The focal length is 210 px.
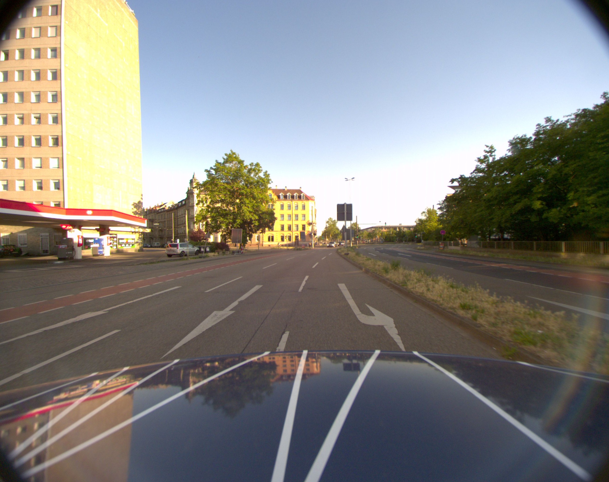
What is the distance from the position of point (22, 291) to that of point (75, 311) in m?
6.20

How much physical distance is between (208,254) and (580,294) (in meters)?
26.2

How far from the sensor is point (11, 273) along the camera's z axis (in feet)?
42.6

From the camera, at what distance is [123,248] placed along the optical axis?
35176 mm

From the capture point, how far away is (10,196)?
27.0 m

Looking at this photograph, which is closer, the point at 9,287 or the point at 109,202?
the point at 9,287

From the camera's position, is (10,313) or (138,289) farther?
(138,289)

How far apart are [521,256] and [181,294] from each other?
2425 cm

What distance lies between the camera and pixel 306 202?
7194cm

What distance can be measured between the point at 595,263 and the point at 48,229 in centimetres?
5145

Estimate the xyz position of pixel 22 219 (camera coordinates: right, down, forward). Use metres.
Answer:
(-22.74, -1.89, 17.17)

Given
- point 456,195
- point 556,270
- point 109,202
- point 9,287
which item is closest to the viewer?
point 9,287

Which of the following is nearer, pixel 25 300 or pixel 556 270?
pixel 25 300

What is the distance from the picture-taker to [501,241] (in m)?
23.9

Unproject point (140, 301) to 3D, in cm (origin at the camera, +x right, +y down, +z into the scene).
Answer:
(-510, 179, 660)

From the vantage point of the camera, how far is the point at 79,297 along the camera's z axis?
24.4 ft

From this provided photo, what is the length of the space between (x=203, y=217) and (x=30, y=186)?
65.1ft

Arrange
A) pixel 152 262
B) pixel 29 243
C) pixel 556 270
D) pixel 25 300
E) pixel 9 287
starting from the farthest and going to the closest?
pixel 29 243 → pixel 152 262 → pixel 556 270 → pixel 9 287 → pixel 25 300

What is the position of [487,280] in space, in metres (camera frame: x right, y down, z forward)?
(7.07, 1.45, 8.32)

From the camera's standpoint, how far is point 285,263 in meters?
16.4

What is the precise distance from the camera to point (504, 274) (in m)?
10.2

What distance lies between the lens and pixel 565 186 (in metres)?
16.6

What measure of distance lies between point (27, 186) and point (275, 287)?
39869mm
